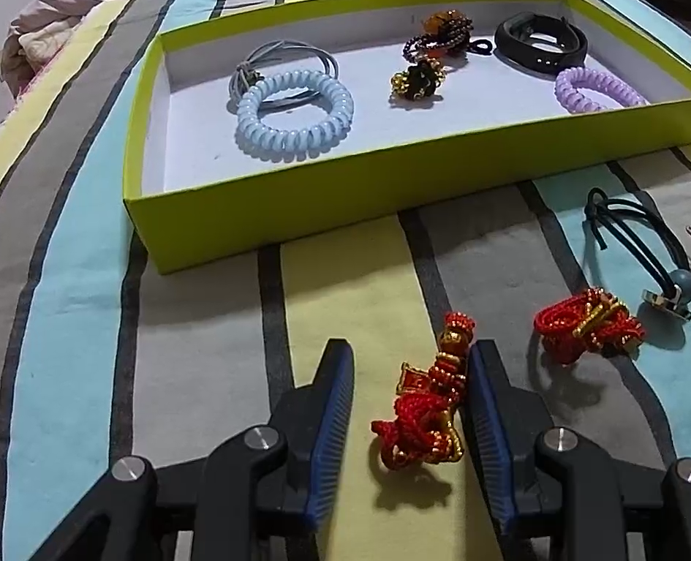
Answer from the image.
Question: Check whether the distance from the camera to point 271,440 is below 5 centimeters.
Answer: No

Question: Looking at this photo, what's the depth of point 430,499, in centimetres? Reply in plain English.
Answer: Measured from the camera, point 430,499 is 10.4 centimeters away.

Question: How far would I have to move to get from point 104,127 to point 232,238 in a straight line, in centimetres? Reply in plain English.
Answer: Going straight from point 104,127 to point 232,238 covers 13.5 centimeters.

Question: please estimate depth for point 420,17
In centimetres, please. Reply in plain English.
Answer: The camera depth at point 420,17 is 24.4 centimeters.

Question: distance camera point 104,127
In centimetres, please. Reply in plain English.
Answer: The depth of point 104,127 is 21.2 centimeters.

